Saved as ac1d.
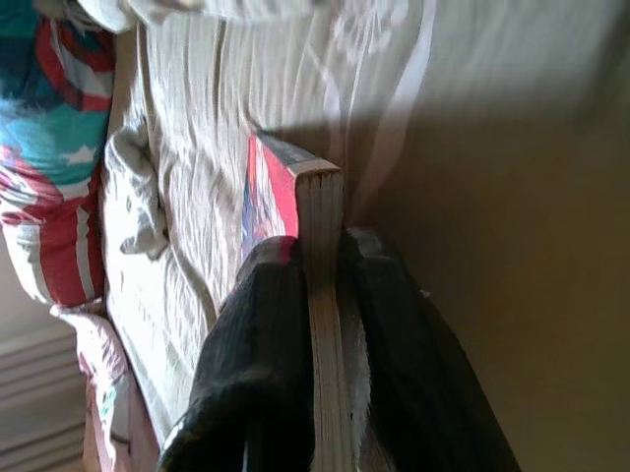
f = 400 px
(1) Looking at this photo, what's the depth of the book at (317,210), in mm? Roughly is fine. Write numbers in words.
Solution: Ninety-two millimetres.
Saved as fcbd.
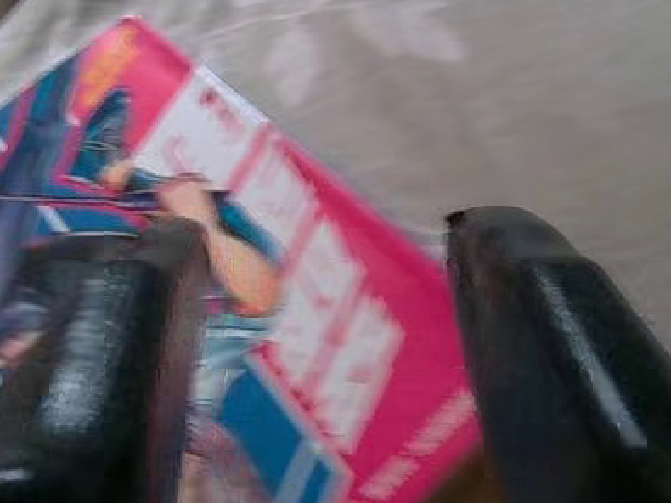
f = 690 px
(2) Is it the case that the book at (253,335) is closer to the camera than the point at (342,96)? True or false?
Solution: True.
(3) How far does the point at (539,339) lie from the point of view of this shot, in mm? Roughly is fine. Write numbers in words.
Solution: Seventy millimetres.
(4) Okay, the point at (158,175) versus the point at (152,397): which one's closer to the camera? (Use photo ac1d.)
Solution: The point at (158,175).
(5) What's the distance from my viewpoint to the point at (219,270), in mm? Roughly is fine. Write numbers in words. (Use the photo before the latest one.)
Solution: Three hundred seventy-three millimetres.
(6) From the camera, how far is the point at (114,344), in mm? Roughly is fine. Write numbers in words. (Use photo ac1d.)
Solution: Nine hundred twenty-six millimetres.
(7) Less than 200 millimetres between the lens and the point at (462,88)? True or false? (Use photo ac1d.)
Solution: True.
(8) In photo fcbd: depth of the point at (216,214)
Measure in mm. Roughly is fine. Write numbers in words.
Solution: Two hundred one millimetres.
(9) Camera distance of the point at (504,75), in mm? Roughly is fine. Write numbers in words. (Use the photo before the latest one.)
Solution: Ninety-one millimetres.
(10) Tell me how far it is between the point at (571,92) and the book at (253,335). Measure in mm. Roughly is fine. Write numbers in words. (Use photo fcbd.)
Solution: One hundred twelve millimetres.
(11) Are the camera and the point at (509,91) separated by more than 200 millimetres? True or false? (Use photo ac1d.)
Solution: False.
